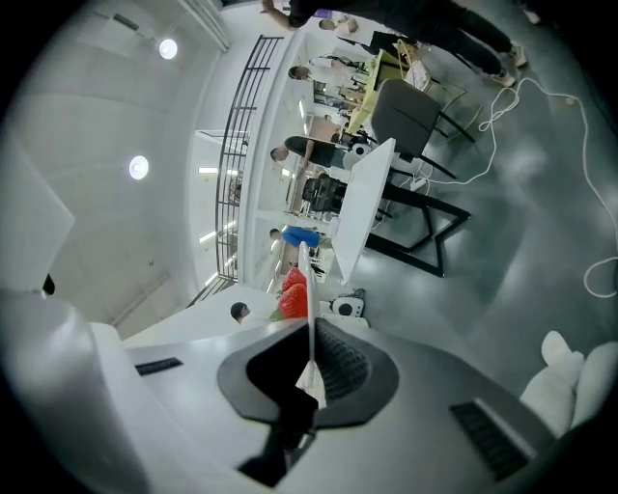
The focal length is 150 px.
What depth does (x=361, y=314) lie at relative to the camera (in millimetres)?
1805

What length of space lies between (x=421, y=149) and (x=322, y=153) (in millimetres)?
1368

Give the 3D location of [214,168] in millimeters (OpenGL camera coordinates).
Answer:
(-4181, 3388, -5110)

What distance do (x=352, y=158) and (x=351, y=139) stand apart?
2.49 m

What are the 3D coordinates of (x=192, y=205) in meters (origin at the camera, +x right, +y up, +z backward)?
(-4.604, 1.627, -4.559)

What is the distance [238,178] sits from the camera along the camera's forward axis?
357.7 centimetres

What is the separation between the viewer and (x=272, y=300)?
90.06 inches

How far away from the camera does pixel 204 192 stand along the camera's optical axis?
5024mm

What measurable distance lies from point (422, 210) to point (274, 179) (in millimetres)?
4348

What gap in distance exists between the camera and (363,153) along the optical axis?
2928 millimetres

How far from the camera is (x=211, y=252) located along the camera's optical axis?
6.55 m

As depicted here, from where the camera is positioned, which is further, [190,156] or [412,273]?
[190,156]

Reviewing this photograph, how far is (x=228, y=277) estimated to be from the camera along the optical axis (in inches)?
189.26

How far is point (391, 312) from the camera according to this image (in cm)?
130.0

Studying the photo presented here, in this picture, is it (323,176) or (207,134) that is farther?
(207,134)

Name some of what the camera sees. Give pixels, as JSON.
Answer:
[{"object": "strawberries", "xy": [295, 295]}]

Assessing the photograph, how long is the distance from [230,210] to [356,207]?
440.4 cm

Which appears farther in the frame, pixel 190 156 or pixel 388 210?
pixel 190 156
